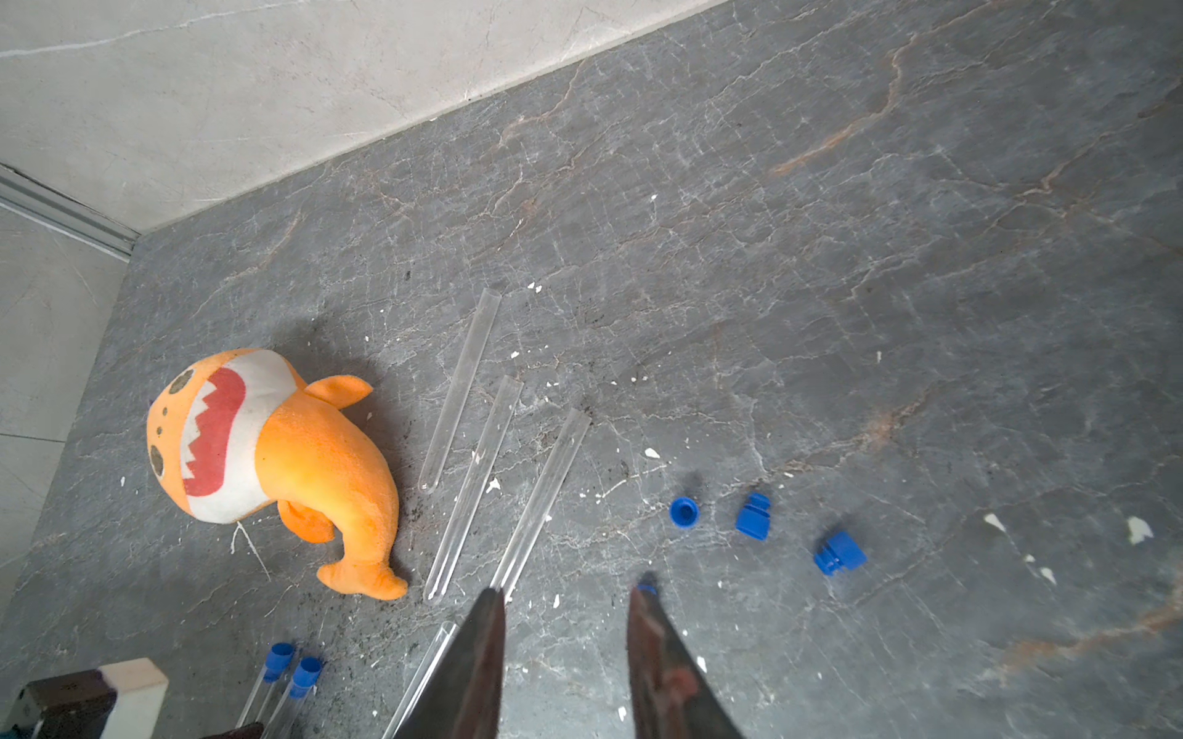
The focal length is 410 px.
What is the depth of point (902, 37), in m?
0.27
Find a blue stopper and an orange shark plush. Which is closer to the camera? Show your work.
Blue stopper: at (753, 521), depth ≈ 21.8 cm
Orange shark plush: at (252, 440), depth ≈ 27.4 cm
Depths: 21.8 < 27.4
Answer: blue stopper
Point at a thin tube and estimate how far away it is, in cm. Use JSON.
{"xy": [490, 298], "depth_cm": 33.1}
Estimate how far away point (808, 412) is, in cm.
23.2
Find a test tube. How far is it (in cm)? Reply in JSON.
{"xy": [281, 653], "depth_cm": 29.9}
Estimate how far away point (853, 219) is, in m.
0.25
